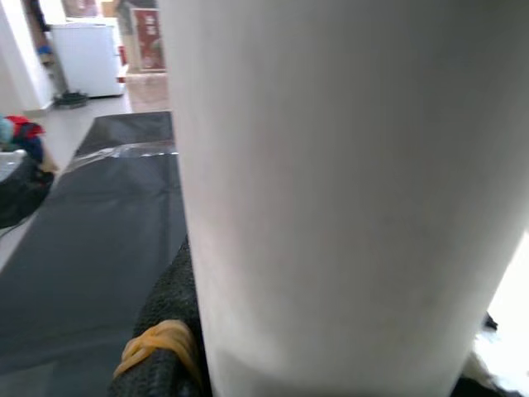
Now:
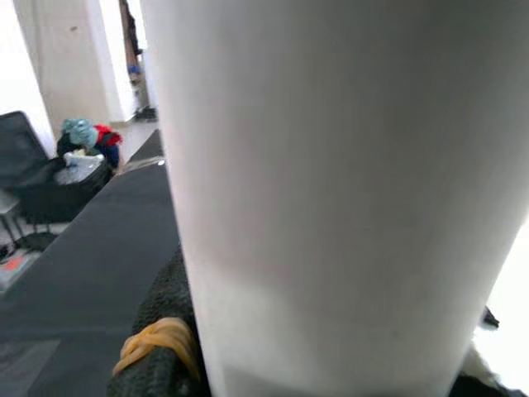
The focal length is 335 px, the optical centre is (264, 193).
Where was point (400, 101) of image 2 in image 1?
out of view
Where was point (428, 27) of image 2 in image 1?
out of view
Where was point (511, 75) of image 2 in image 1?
out of view
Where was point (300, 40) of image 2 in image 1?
out of view
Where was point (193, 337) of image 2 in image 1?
on the gripper
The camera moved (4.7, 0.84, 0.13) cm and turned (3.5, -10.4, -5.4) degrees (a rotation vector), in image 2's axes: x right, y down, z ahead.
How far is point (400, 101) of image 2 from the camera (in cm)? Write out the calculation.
Match in image 1: out of view, so can't triangulate
Estimated depth ≈ 4.3 cm
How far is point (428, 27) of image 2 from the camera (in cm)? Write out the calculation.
Match in image 1: out of view, so can't triangulate
Estimated depth ≈ 4.0 cm
